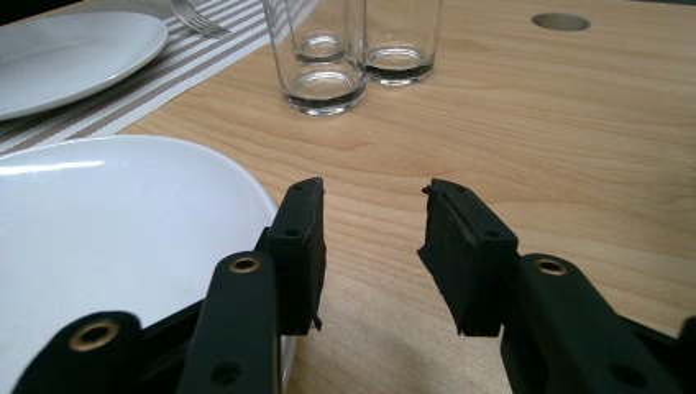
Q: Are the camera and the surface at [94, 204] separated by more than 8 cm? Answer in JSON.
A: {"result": true}
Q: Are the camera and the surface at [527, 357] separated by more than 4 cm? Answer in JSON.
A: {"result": true}
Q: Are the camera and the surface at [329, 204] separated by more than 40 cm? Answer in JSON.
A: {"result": false}
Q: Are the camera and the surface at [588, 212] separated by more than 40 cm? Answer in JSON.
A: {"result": false}
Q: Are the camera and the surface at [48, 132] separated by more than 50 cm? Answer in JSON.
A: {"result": false}
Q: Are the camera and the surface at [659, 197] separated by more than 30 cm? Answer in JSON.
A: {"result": false}
